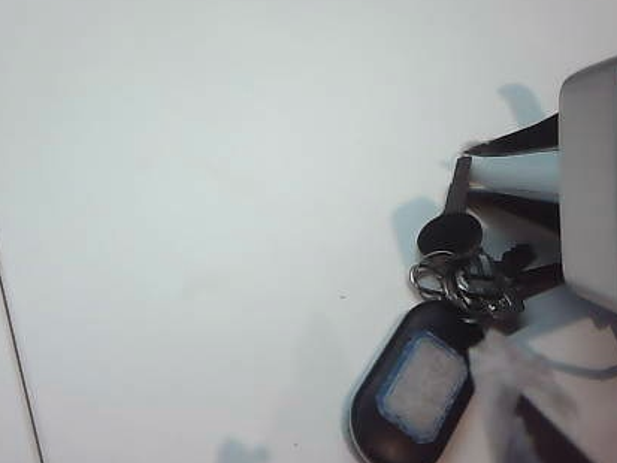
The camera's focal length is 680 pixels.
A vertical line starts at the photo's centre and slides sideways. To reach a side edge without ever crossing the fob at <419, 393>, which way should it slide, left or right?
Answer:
left
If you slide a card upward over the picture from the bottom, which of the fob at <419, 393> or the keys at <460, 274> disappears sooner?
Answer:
the fob
